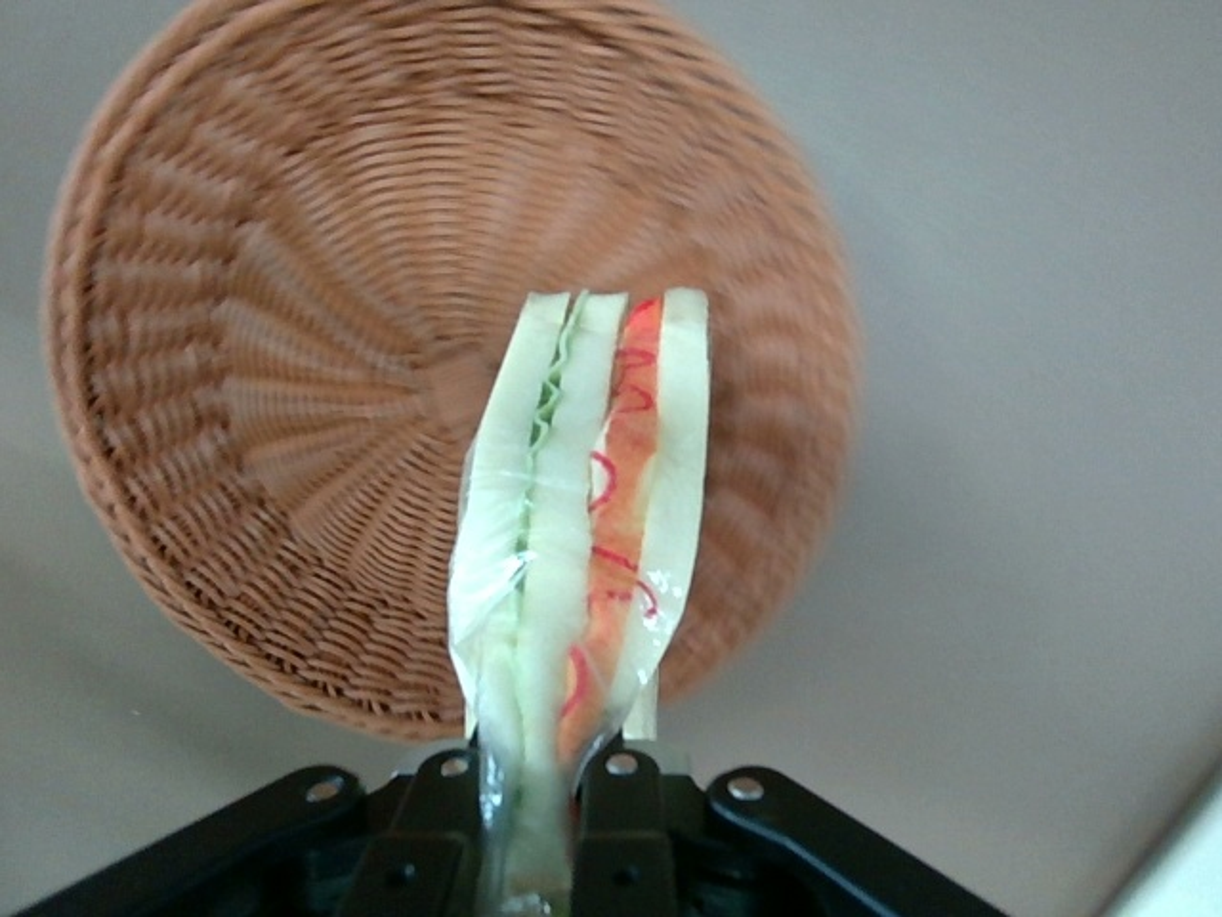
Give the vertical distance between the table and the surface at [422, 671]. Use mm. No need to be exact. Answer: 35 millimeters
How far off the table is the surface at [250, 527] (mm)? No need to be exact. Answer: 23 millimeters
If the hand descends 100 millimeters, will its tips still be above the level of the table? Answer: Yep
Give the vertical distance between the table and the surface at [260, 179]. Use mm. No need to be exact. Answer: 18 millimeters
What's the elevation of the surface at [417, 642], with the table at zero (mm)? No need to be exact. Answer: 23 millimeters
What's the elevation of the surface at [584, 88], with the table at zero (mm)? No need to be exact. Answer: 28 millimeters
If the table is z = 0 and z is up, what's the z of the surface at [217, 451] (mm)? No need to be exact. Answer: 19 millimeters
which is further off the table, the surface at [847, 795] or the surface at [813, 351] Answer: The surface at [813, 351]
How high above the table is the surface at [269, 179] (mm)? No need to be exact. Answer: 17 millimeters
